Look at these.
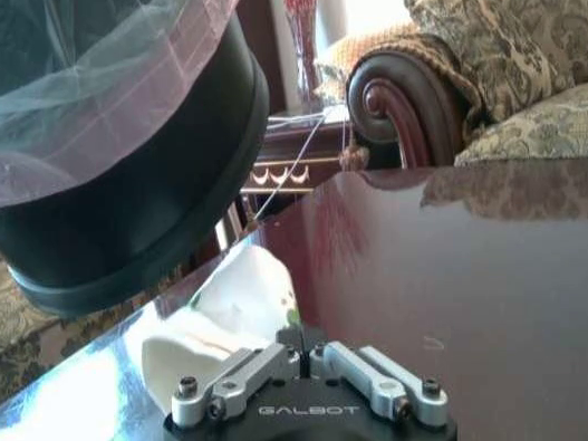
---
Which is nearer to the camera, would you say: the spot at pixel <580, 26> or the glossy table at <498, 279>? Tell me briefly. The glossy table at <498, 279>.
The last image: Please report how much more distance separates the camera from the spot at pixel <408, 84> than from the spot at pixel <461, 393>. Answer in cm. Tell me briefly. By about 81.0 cm.
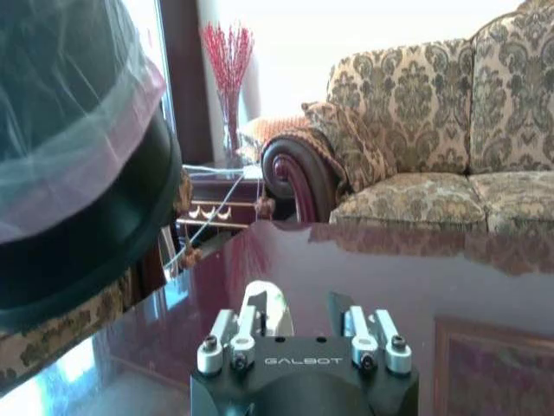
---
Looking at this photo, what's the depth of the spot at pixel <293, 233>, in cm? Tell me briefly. About 69.2 cm.
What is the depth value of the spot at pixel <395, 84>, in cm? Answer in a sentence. It's about 150.2 cm away.
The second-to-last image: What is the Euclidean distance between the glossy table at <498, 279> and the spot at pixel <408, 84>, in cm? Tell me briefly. Somewhere around 80.7 cm.
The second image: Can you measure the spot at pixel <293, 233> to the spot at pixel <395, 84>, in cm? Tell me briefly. About 114.1 cm apart.
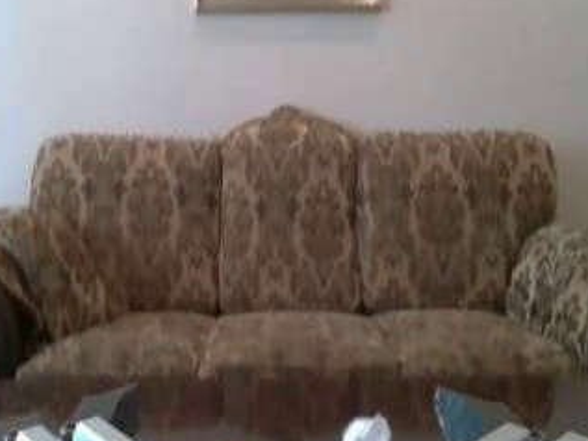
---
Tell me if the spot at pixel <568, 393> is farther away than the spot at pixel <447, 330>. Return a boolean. false
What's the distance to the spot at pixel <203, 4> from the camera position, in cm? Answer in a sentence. It's roughly 256.9 cm from the lens.
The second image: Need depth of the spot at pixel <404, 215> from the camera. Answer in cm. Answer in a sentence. That's 99.8 cm.
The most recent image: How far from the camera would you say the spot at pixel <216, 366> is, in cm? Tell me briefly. Approximately 167.0 cm.
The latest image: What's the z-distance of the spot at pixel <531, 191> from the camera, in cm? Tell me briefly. Close to 233.2 cm.
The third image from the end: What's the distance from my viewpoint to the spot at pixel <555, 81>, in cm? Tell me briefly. Somewhere near 111.2 cm.
